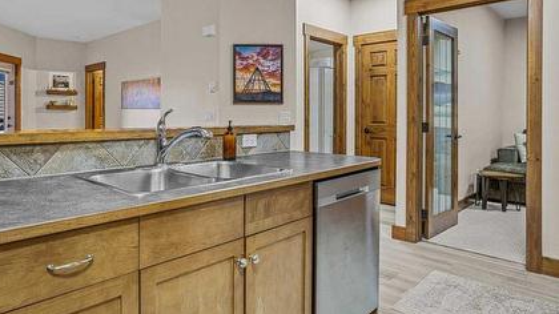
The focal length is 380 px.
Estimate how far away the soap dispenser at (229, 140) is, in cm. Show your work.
Edges: (229, 120), (229, 160)
Physical span ~ 21.4 cm
Span in the image = 160 - 120 = 40 px
Depth = focal length * physical span / span in the image = 380 * 21.4 / 40 = 203.3 cm
